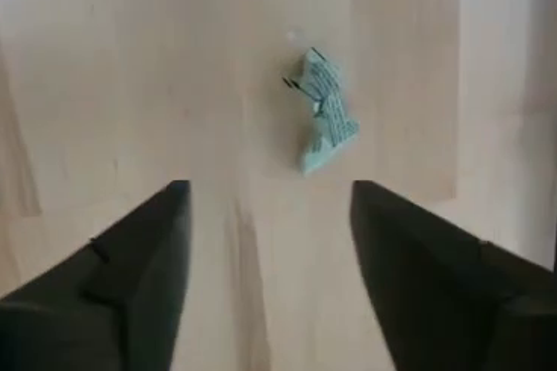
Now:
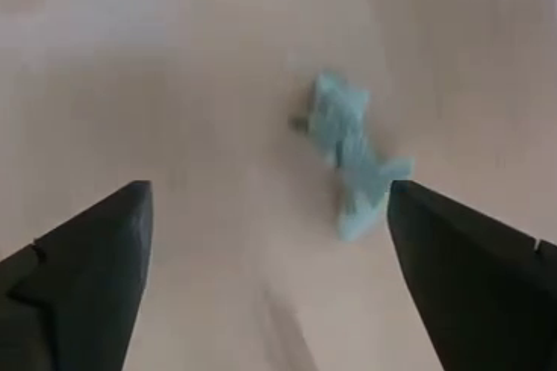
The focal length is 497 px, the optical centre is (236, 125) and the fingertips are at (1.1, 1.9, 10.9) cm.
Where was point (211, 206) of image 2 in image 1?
[209, 134]
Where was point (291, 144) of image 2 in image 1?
[281, 95]
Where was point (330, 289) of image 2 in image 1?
[284, 213]
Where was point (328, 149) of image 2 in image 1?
[313, 102]
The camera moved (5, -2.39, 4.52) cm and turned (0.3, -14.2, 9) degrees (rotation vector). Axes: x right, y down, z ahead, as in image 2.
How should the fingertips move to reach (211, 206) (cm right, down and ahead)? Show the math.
In image 1: (209, 134)
Lens distortion: small
Without the rotation = (209, 134) rotated by (-0.3, 14.2, -9) degrees = (335, 131)
Shift in x = 335 - 211 = 124 px
Pixels from centre = 335 - 236 = 99 px
Depth = (focal length × move right - pixels from centre × move ahead) / shift = (497 × 5 - 99 × 4.52) / 124 = (2485 - 447.48) / 124 = 2037.52 / 124 = 16.4 cm
Right of the camera = (x - centre x) × depth / focal length = (211 - 236) × 16.4 / 497 = -0.8 cm
Down from the camera = (y - centre y) × depth / focal length = (206 - 125) × 16.4 / 497 = 2.7 cm
From the fingertips = (right, down, depth) - fingertips = (-0.8, 2.7, 16.4) - (1.1, 1.9, 10.9) = (-1.9, 0.8, 5.5) cm
Between the fingers? no
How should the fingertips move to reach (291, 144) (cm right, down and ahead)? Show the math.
In image 1: (281, 95)
Lens distortion: small
Without the rotation = (281, 95) rotated by (-0.3, 14.2, -9) degrees = (405, 79)
Shift in x = 405 - 291 = 114 px
Pixels from centre = 405 - 236 = 169 px
Depth = (focal length × move right - pixels from centre × move ahead) / shift = (497 × 5 - 169 × 4.52) / 114 = (2485 - 763.88) / 114 = 1721.12 / 114 = 15.1 cm
Right of the camera = (x - centre x) × depth / focal length = (291 - 236) × 15.1 / 497 = 1.7 cm
Down from the camera = (y - centre y) × depth / focal length = (144 - 125) × 15.1 / 497 = 0.6 cm
From the fingertips = (right, down, depth) - fingertips = (1.7, 0.6, 15.1) - (1.1, 1.9, 10.9) = (0.6, -1.3, 4.2) cm
Between the fingers? no
